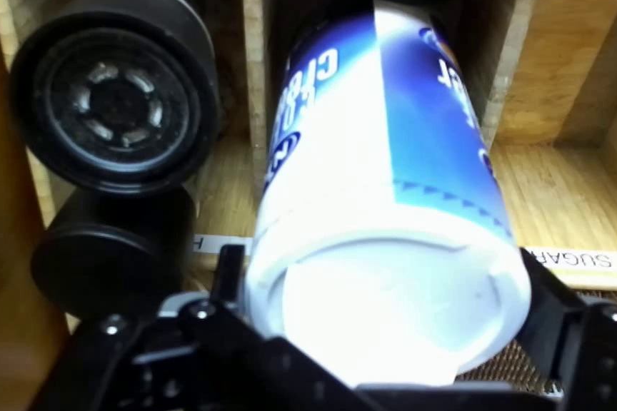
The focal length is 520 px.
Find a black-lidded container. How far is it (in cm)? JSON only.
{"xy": [113, 70], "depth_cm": 15.3}
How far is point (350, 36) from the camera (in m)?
0.182
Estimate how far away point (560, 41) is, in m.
0.271
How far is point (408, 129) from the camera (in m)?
0.142
